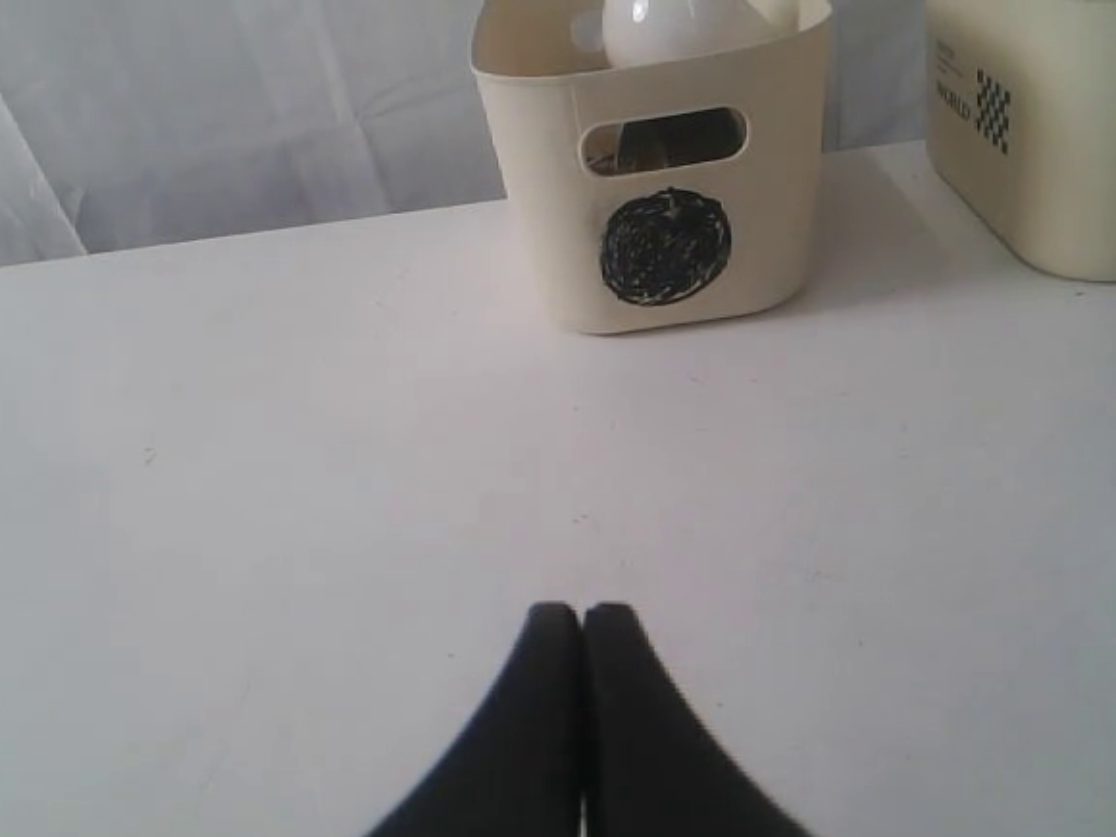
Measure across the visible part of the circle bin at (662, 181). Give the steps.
Physical size ≈ 15.9 cm
Edges: (501, 167), (820, 167)
Size in the image = 820 - 501 = 319 px
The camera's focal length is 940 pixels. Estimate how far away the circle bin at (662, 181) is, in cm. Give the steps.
Distance = focal length * physical size / size in the image = 940 * 15.9 / 319 = 46.9 cm
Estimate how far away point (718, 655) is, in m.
0.324
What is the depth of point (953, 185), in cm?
59.5
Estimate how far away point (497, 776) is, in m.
0.078
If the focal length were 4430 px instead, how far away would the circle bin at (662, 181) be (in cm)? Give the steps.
Distance = focal length * physical size / size in the image = 4430 * 15.9 / 319 = 220.8 cm
